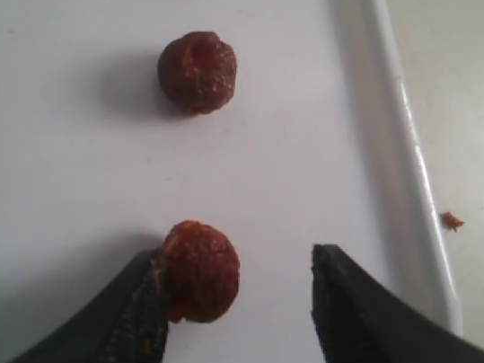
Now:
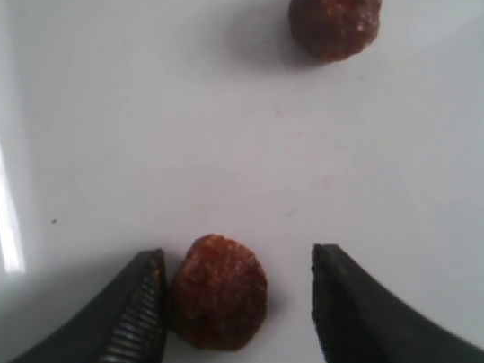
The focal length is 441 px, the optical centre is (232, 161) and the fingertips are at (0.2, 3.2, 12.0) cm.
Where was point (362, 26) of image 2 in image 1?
[216, 88]
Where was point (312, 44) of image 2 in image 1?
[177, 100]
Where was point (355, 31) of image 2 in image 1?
[211, 92]
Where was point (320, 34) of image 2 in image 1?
[181, 92]
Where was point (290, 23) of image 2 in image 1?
[159, 80]
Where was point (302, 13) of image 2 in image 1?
[167, 72]
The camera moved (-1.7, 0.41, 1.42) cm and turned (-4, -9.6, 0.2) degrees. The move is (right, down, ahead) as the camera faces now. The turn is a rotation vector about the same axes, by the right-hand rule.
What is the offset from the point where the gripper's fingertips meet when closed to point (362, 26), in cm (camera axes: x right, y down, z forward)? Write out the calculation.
In image 1: (216, 88)
Lens distortion: small
Without the rotation = (216, 88) rotated by (4, 9.6, -0.2) degrees = (290, 55)
Disparity in x = 290 - 362 = -72 px
Pixels from centre = 290 - 232 = 58 px
Depth = (focal length * move right - pixels from centre * move ahead) / disparity = (441 * (-1.7) - 58 * 1.42) / (-72) = (-749.7 - 82.36) / (-72) = -832.06 / (-72) = 11.6 cm
Right of the camera = (x - centre x) * depth / focal length = (362 - 232) * 11.6 / 441 = 3.4 cm
Down from the camera = (y - centre y) * depth / focal length = (26 - 161) * 11.6 / 441 = -3.6 cm
From the fingertips = (right, down, depth) - fingertips = (3.4, -3.6, 11.6) - (0.2, 3.2, 12.0) = (3.2, -6.8, -0.4) cm
Between the fingers? no
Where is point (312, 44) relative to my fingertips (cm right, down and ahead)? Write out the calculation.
In image 1: (177, 100)
Lens distortion: small
Without the rotation = (177, 100) rotated by (4, 9.6, -0.2) degrees = (251, 69)
Disparity in x = 251 - 312 = -61 px
Pixels from centre = 251 - 232 = 19 px
Depth = (focal length * move right - pixels from centre * move ahead) / disparity = (441 * (-1.7) - 19 * 1.42) / (-61) = (-749.7 - 26.98) / (-61) = -776.68 / (-61) = 12.7 cm
Right of the camera = (x - centre x) * depth / focal length = (312 - 232) * 12.7 / 441 = 2.3 cm
Down from the camera = (y - centre y) * depth / focal length = (44 - 161) * 12.7 / 441 = -3.4 cm
From the fingertips = (right, down, depth) - fingertips = (2.3, -3.4, 12.7) - (0.2, 3.2, 12.0) = (2.1, -6.6, 0.7) cm
Between the fingers? no
